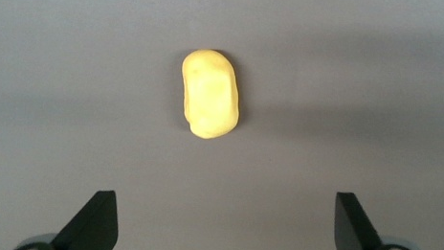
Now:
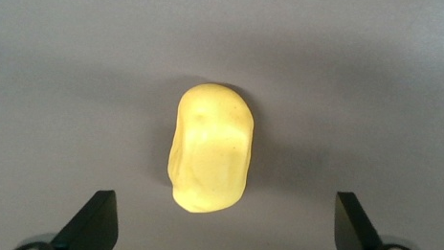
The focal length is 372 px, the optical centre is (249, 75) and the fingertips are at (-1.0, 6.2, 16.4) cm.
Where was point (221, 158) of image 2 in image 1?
[214, 94]
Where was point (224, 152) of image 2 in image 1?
[215, 90]
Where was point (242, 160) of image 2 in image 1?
[229, 93]
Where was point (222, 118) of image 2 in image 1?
[209, 67]
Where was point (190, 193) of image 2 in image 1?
[201, 123]
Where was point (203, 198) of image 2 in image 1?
[209, 124]
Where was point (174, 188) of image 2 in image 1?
[190, 123]
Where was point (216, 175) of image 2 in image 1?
[214, 106]
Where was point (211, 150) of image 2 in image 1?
[207, 90]
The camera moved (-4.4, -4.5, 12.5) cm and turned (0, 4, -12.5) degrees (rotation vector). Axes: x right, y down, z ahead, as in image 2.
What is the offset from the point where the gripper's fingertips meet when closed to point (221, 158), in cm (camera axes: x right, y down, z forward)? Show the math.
Match in image 1: (214, 94)
Lens distortion: small
Without the rotation = (214, 94) rotated by (0, -4, 12.5) degrees = (184, 83)
Shift in y = 83 - 158 = -75 px
Pixels from centre = 83 - 75 = 8 px
Depth = (focal length · move down - pixels from centre · move ahead) / shift = (372 · (-4.5) - 8 · 12.5) / (-75) = (-1674 - 100) / (-75) = -1774 / (-75) = 23.7 cm
Right of the camera = (x - centre x) · depth / focal length = (221 - 249) · 23.7 / 372 = -1.8 cm
Down from the camera = (y - centre y) · depth / focal length = (158 - 75) · 23.7 / 372 = 5.3 cm
From the fingertips = (right, down, depth) - fingertips = (-1.8, 5.3, 23.7) - (-1.0, 6.2, 16.4) = (-0.8, -0.9, 7.3) cm
Would closing now pinch that exact spot? no
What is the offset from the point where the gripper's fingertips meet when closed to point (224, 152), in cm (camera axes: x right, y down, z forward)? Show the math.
Match in image 1: (215, 90)
Lens distortion: small
Without the rotation = (215, 90) rotated by (0, -4, 12.5) degrees = (186, 80)
Shift in y = 80 - 152 = -72 px
Pixels from centre = 80 - 75 = 5 px
Depth = (focal length · move down - pixels from centre · move ahead) / shift = (372 · (-4.5) - 5 · 12.5) / (-72) = (-1674 - 62.5) / (-72) = -1736.5 / (-72) = 24.1 cm
Right of the camera = (x - centre x) · depth / focal length = (224 - 249) · 24.1 / 372 = -1.6 cm
Down from the camera = (y - centre y) · depth / focal length = (152 - 75) · 24.1 / 372 = 5.0 cm
From the fingertips = (right, down, depth) - fingertips = (-1.6, 5.0, 24.1) - (-1.0, 6.2, 16.4) = (-0.6, -1.2, 7.7) cm
Would closing now pinch that exact spot? no
